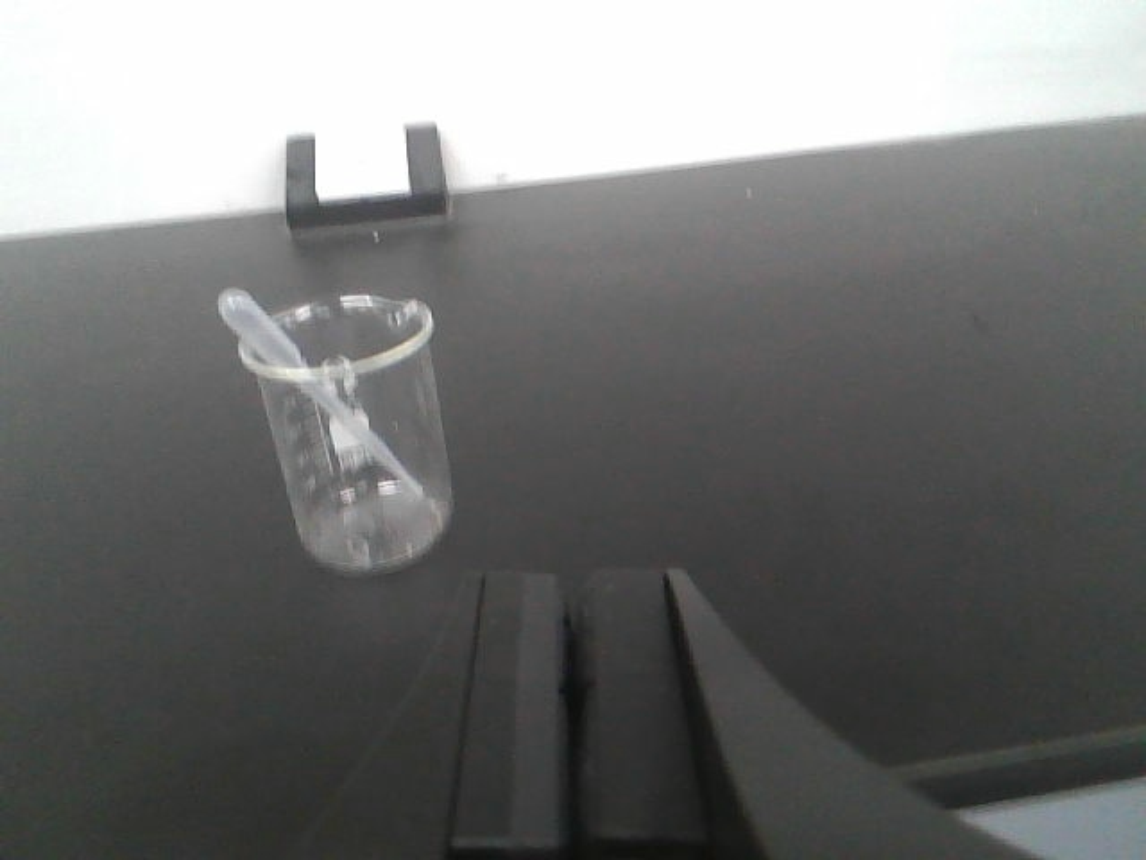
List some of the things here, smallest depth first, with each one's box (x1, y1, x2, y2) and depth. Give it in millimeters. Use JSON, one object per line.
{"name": "clear glass beaker", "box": [240, 296, 451, 575], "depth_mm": 362}
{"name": "black U-shaped bracket", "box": [285, 124, 449, 236], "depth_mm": 829}

